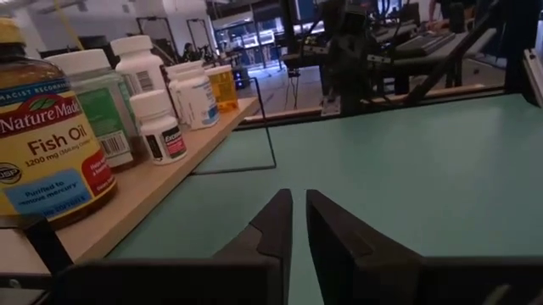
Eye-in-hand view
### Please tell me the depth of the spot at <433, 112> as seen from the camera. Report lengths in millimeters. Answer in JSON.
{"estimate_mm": 633}

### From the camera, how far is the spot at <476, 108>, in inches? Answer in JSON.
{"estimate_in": 24}

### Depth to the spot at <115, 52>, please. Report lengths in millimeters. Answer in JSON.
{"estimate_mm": 365}

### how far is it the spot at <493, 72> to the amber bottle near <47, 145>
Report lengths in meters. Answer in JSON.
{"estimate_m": 0.84}

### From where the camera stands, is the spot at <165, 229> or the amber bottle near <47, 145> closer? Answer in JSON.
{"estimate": "amber bottle near <47, 145>"}

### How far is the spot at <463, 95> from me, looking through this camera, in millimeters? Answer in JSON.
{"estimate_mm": 669}

